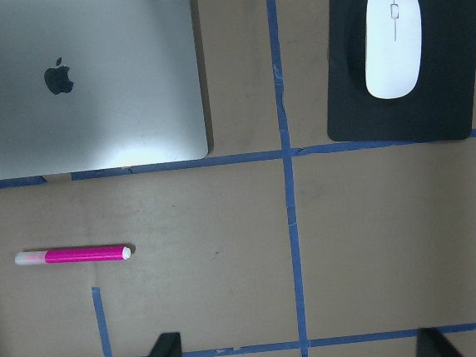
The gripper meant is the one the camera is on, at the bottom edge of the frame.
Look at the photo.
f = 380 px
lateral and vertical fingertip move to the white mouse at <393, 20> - right by 12 cm, then up by 22 cm
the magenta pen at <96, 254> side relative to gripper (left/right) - left
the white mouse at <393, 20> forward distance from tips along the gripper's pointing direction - 26 cm
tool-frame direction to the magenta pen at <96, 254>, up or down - down
